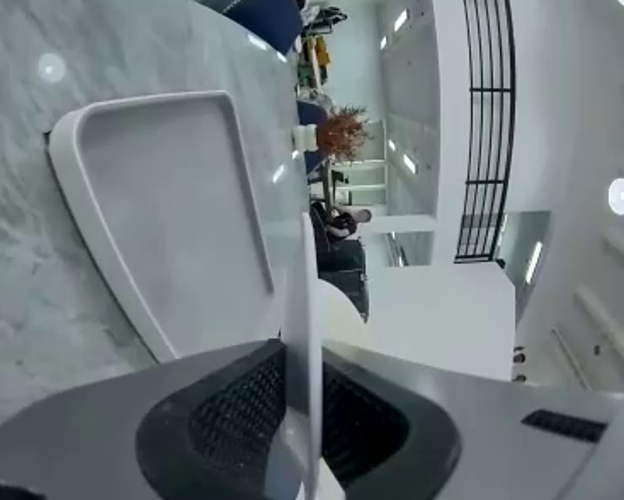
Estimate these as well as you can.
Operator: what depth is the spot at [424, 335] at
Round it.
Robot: 324 cm.
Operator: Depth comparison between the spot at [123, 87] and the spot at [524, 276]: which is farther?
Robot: The spot at [524, 276].
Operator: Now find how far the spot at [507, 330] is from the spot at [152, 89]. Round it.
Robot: 422 cm.
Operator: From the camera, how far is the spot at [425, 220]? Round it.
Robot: 405 cm.
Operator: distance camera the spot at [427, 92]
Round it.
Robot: 342 cm.
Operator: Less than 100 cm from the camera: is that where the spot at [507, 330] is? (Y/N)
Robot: N.
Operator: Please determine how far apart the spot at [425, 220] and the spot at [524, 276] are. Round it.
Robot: 277 cm.
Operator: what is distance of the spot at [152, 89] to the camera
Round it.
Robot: 20 cm.
